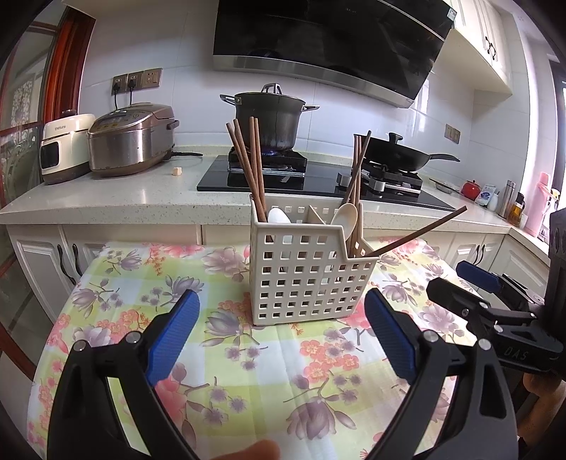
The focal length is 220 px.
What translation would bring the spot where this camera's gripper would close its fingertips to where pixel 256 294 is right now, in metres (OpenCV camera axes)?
(-0.027, 0.032, 0.101)

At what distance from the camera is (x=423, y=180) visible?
3.566 ft

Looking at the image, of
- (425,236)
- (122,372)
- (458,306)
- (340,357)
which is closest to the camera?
(122,372)

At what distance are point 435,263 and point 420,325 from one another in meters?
0.255

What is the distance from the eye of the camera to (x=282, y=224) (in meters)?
0.193

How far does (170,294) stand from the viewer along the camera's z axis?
11.21 inches

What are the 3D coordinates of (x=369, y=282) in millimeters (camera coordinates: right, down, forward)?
(160, 90, 369)

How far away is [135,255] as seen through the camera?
0.347m

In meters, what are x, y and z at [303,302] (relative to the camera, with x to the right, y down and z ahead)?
(0.026, 0.085, 0.256)

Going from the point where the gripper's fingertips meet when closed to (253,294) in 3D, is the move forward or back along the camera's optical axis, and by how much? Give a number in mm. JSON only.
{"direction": "forward", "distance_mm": 117}

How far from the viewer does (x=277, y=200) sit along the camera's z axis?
26.6 centimetres

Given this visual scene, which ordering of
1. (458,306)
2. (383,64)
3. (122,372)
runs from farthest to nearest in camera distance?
(383,64)
(458,306)
(122,372)

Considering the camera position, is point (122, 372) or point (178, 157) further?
point (178, 157)

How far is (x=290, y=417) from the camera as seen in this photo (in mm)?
156

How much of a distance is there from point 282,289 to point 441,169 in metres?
1.445

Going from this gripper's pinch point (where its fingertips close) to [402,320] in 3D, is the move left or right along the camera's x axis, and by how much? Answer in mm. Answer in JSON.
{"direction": "right", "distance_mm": 55}

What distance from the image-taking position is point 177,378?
0.175m

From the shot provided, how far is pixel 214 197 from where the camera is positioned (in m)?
0.385

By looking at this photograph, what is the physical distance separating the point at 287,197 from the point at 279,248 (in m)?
0.085

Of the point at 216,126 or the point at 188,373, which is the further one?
the point at 216,126

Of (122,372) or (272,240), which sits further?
(272,240)

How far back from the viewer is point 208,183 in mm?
431

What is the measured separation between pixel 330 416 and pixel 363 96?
112.9 centimetres

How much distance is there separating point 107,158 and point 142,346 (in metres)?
0.607

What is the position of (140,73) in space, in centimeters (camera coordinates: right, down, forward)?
(-61.4, -69.1, 60.4)

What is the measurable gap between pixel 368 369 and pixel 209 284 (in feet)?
0.841

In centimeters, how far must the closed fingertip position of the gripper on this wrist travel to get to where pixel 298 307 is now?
13.7
